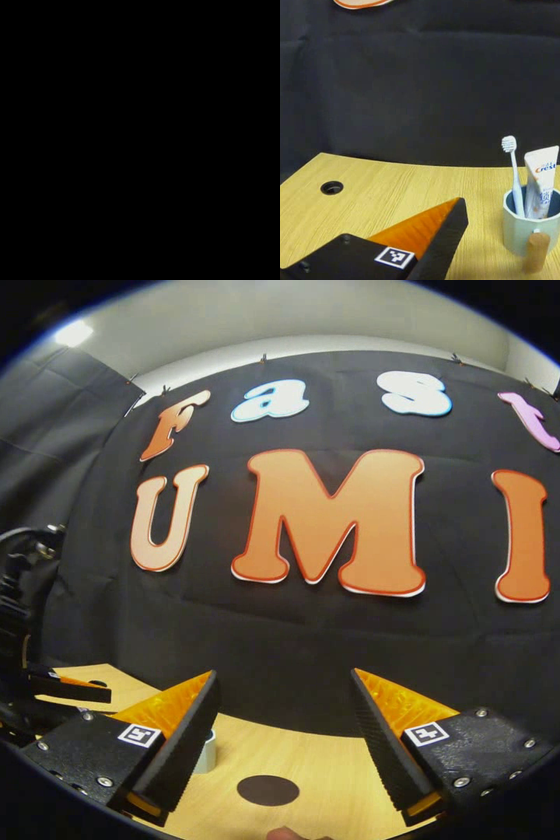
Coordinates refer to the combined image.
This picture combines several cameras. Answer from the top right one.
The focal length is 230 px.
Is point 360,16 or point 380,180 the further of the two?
point 380,180

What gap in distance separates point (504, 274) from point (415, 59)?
437 mm

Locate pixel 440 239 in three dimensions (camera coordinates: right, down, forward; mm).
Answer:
(5, 61, 113)

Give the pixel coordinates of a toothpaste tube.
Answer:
[542,180]

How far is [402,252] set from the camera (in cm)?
9.2

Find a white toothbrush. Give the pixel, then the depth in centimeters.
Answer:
(517, 199), 25.9 centimeters

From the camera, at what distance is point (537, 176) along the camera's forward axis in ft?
0.733

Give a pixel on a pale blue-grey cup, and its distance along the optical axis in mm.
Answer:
(520, 232), 241 mm

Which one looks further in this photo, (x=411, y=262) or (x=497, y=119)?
(x=497, y=119)

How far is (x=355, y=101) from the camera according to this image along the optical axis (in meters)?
0.520

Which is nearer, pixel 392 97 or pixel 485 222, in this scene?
pixel 485 222

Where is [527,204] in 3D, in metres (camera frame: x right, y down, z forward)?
(0.128, 0.099, 0.257)

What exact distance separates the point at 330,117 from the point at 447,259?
54.0cm

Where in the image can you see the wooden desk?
[387,196]

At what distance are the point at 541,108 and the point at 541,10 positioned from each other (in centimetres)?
21.6

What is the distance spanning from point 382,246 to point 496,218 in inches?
12.60

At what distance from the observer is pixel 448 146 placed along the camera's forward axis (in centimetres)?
50.2

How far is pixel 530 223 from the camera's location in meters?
0.226

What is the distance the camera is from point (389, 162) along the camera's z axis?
58.5 cm

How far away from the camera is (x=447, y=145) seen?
501 mm

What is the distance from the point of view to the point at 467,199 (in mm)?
425
